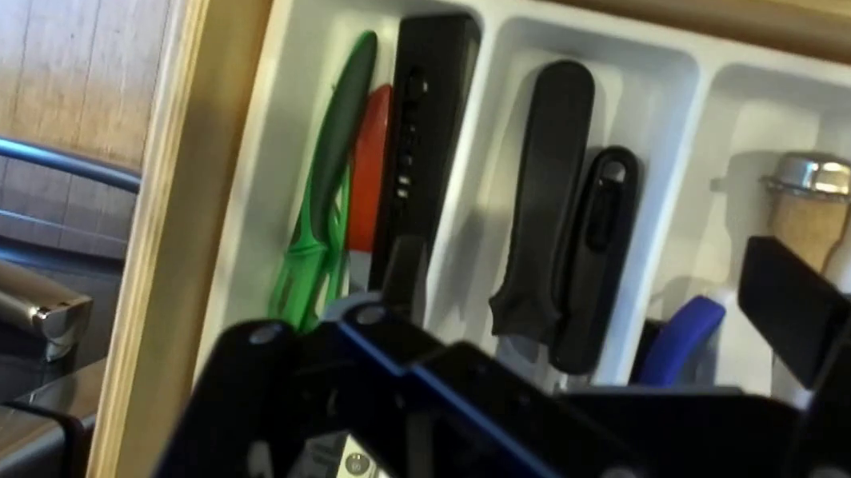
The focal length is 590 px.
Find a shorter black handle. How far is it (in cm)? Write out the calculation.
Location: (606, 213)
Edge pixels: (572, 373), (619, 147)
Size in the image = √((619 − 572)² + (373 − 147)²) = 231 px
Actual size ≈ 11.0 cm
Depth = focal length × actual size / size in the image = 590 × 11.0 / 231 = 28.1 cm
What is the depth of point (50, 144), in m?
1.20
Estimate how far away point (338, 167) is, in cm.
29.5
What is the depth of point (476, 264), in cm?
30.2
